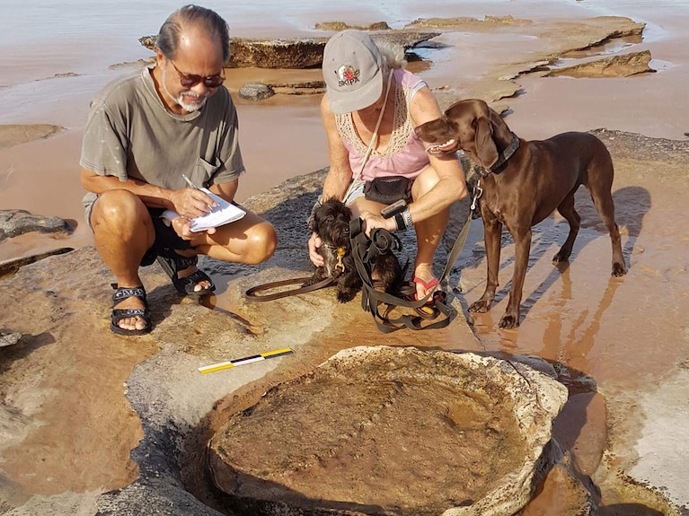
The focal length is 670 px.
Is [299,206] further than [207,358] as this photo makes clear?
Yes

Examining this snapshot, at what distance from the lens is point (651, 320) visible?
376 cm

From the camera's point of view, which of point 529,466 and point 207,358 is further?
point 207,358

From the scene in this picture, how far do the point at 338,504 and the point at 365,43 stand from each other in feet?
6.92

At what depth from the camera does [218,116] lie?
3.54 metres

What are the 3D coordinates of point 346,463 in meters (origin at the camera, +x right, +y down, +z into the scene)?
(0.01, 0.76, 2.46)

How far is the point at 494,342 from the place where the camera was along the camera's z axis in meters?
3.67

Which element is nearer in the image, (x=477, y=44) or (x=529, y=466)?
(x=529, y=466)

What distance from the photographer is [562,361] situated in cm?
348

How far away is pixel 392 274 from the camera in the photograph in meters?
3.76

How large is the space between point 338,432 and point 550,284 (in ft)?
7.27

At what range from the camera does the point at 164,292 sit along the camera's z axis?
152 inches

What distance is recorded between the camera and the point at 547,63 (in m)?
11.4

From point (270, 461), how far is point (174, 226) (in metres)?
1.40

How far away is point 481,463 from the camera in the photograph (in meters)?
2.44

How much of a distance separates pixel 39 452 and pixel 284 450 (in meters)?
0.95

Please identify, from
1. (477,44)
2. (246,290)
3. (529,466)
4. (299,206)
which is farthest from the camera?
(477,44)

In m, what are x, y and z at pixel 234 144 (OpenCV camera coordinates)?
(-0.59, -0.61, 3.62)

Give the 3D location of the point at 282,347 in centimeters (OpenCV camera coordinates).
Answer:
(-31, 45, 336)

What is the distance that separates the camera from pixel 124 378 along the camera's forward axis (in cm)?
306

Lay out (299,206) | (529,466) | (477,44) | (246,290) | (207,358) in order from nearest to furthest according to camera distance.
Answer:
(529,466), (207,358), (246,290), (299,206), (477,44)

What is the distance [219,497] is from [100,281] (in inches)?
75.4

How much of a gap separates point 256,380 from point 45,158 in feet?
15.7
